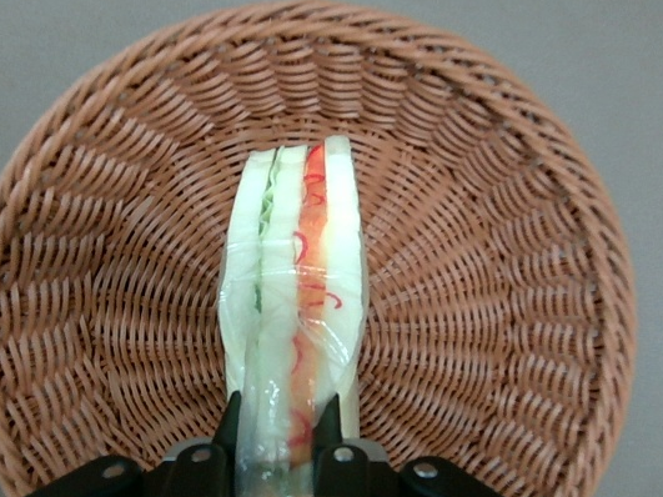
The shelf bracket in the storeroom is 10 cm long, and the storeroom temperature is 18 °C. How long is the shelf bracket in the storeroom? 10 cm
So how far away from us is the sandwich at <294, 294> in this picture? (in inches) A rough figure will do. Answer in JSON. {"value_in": 6}
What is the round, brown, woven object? A wicker basket
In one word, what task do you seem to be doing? Grasping
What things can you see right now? I can see a wrapped sandwich, a round woven basket, a grey surface and my black gripper fingers.
